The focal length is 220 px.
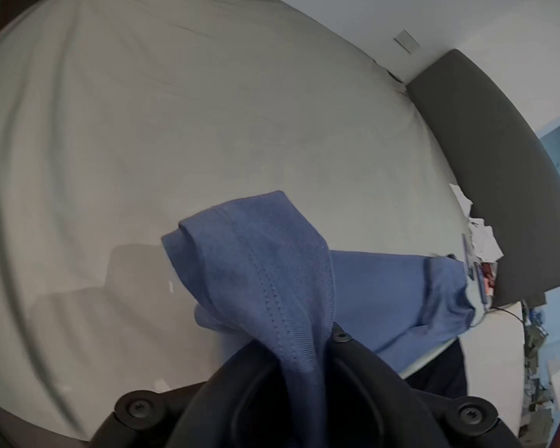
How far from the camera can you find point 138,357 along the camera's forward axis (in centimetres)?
13.4

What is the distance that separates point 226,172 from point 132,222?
11.5 centimetres

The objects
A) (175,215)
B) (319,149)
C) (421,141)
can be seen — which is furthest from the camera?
(421,141)

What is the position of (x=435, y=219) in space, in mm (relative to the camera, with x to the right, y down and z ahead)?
(426, -12, 504)

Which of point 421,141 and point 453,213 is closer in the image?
point 453,213

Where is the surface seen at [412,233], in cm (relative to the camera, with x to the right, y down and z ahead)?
(27.3, 2.0, 40.1)

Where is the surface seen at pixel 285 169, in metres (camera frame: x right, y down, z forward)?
(0.007, -0.073, 0.290)

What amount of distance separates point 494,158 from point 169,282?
48.75 inches

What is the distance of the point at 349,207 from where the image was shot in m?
0.326

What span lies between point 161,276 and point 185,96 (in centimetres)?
23.2

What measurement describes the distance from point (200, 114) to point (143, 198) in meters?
0.139

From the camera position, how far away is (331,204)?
0.308 metres

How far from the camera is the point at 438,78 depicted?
36.87 inches

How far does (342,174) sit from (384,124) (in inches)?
14.47

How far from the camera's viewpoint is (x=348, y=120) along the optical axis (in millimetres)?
449

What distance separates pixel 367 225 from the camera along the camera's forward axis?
333 mm

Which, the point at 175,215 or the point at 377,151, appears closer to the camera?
the point at 175,215

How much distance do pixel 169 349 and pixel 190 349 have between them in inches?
0.74

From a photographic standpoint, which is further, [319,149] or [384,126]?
[384,126]

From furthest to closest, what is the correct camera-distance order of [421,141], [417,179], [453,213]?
[421,141] → [453,213] → [417,179]

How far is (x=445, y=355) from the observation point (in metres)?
0.312

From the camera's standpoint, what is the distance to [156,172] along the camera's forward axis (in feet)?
0.660

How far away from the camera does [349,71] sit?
64.1cm
